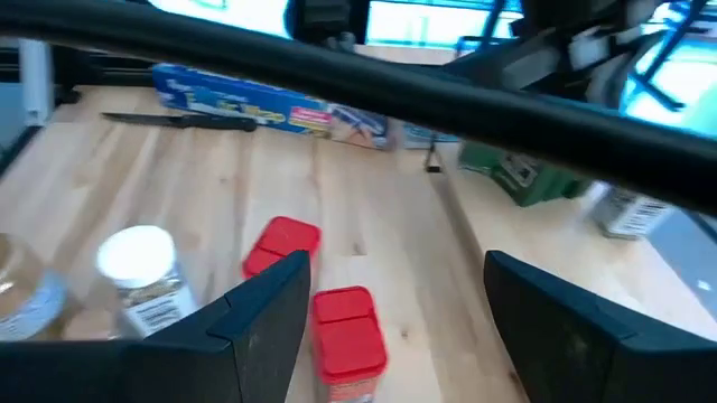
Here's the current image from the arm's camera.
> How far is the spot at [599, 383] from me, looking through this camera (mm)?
61 mm
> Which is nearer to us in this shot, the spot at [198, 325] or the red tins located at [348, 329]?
The spot at [198, 325]
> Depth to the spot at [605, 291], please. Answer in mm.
341 mm
